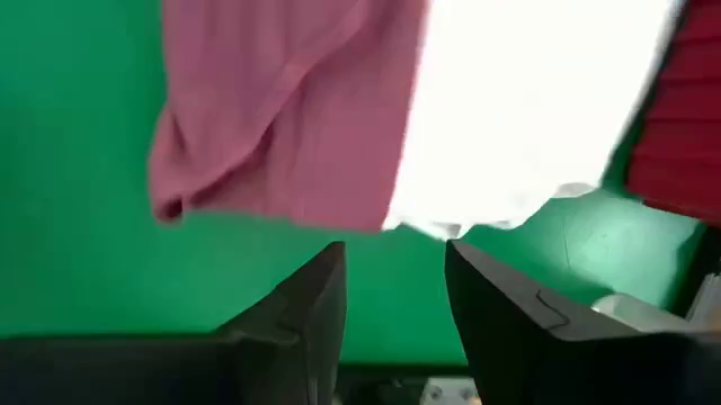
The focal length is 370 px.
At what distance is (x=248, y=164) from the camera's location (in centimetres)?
17.4

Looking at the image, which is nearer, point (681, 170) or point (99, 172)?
point (99, 172)

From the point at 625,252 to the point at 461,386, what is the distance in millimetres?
217

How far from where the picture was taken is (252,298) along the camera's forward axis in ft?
0.742

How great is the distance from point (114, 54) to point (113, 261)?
105 mm

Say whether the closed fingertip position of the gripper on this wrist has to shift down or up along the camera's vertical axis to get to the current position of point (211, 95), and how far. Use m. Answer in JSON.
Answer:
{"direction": "up", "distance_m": 0.069}

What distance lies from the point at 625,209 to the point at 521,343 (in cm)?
35.5

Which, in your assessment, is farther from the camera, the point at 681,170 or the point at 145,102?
the point at 681,170

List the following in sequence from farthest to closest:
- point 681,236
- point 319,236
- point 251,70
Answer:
point 681,236 > point 319,236 > point 251,70

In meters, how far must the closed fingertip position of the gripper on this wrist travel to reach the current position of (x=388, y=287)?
0.159

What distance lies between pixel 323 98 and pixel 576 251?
0.942 ft

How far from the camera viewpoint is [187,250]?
0.672ft

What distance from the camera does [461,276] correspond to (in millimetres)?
92

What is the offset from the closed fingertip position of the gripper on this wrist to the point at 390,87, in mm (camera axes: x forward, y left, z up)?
(47, -3, 68)

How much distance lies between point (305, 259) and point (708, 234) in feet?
1.505

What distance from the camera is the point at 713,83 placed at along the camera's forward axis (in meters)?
0.273

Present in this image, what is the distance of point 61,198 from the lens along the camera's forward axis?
0.581 feet

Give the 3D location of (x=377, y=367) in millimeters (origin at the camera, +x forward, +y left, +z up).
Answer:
(277, -15, -125)

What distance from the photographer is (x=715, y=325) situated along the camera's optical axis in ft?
1.359

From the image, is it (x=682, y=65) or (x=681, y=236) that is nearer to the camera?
(x=682, y=65)

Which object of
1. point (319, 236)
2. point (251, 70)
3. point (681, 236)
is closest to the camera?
point (251, 70)

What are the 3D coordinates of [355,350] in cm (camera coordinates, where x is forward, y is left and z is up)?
(26.5, 0.2, -10.7)

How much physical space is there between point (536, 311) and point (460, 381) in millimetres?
262

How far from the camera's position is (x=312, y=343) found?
0.223 ft

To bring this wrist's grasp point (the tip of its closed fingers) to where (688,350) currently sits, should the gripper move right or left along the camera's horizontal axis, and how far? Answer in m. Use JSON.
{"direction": "right", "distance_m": 0.024}

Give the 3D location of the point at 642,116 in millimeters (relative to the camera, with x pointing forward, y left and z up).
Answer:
(317, -249, 76)

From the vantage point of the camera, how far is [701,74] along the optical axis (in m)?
0.282
